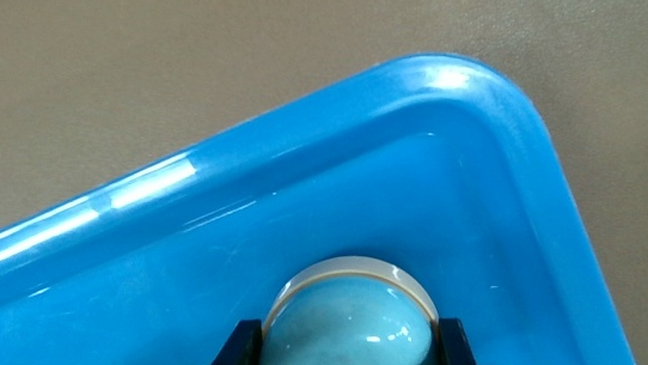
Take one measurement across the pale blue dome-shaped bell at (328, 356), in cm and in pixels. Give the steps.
Physical size ≈ 5.2 cm
Opposite edges: (262, 356), (435, 356)
Apparent size = 435 - 262 = 173 px
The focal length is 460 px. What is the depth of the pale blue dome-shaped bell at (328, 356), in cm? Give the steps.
Depth = focal length * physical size / apparent size = 460 * 5.2 / 173 = 13.8 cm
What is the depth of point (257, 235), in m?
0.172
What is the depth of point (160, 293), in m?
0.176
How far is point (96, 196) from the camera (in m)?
0.140
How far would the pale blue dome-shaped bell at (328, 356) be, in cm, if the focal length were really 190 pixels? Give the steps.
Depth = focal length * physical size / apparent size = 190 * 5.2 / 173 = 5.7 cm
